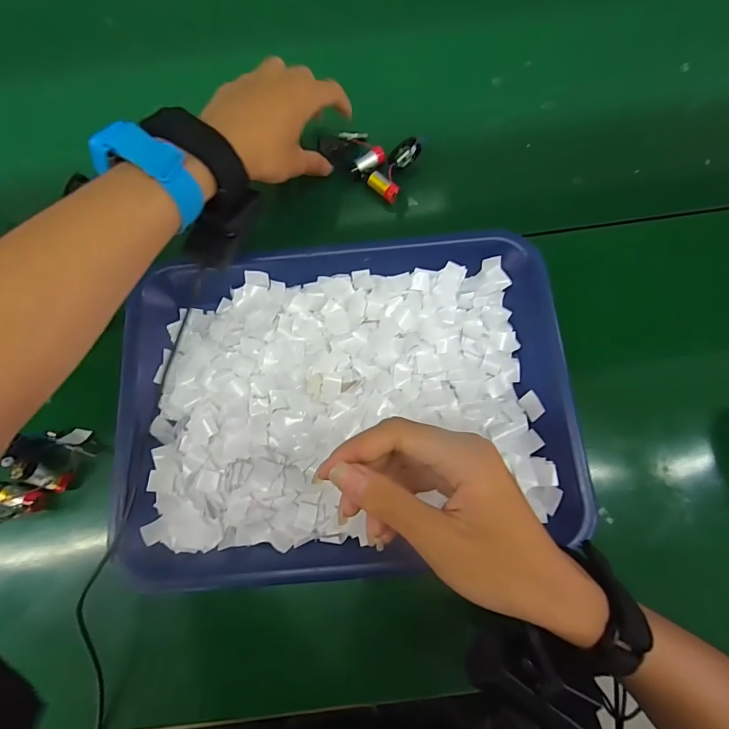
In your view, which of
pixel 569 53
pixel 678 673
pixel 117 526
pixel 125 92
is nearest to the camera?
pixel 678 673

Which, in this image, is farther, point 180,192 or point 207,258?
point 207,258

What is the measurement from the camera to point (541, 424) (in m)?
0.308

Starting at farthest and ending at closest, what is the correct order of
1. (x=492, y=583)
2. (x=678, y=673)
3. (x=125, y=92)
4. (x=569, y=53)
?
(x=125, y=92) → (x=569, y=53) → (x=678, y=673) → (x=492, y=583)

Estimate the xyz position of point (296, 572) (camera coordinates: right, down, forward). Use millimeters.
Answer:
(-45, 138, 270)

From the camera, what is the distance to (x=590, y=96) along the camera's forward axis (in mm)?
446

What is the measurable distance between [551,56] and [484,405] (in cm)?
41.8

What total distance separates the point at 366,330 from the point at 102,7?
52.8 cm

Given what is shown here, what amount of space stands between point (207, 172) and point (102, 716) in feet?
1.211

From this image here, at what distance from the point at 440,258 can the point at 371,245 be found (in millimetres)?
59

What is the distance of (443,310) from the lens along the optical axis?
0.337 metres

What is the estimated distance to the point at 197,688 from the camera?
0.421 metres

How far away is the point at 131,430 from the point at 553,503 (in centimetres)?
31.6

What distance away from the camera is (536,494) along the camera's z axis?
11.77 inches

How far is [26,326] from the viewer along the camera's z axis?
184 mm

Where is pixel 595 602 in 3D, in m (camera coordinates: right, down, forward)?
(0.113, 0.117, 0.199)

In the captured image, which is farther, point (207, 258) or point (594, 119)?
point (594, 119)

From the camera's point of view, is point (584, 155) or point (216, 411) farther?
point (584, 155)

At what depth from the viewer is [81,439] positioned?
32.9cm

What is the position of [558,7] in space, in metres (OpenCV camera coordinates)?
(0.210, -0.385, 0.438)

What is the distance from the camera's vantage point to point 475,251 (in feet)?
1.107

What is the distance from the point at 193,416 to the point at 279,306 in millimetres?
112

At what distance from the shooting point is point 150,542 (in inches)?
11.47
